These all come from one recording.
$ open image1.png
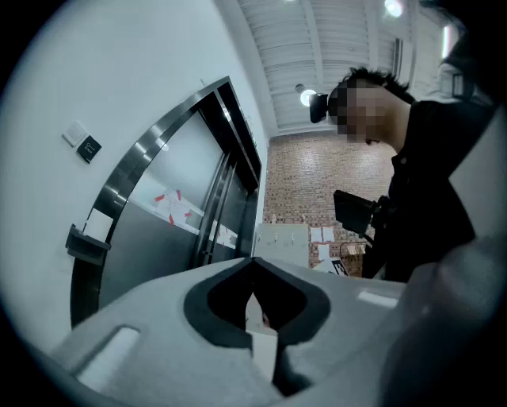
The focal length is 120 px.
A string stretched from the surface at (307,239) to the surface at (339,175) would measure 6.7 feet.
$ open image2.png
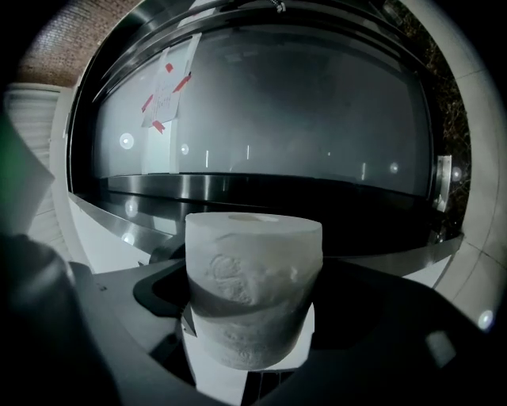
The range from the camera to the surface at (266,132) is 1.1 feet.
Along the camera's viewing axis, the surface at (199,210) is 1.3 feet out.
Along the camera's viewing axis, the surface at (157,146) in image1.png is 2.4 feet out.
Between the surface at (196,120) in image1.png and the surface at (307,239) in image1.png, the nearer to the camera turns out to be the surface at (196,120) in image1.png.
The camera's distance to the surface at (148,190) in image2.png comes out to 1.4 feet.
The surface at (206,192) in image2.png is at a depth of 1.3 feet.
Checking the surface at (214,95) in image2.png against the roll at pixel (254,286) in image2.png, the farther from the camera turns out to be the surface at (214,95) in image2.png.
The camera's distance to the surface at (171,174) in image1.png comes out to 2.9 feet.
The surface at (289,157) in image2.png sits 1.1 feet from the camera.
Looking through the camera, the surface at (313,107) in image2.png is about 0.9 feet away.
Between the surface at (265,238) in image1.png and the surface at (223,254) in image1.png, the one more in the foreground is the surface at (223,254) in image1.png.
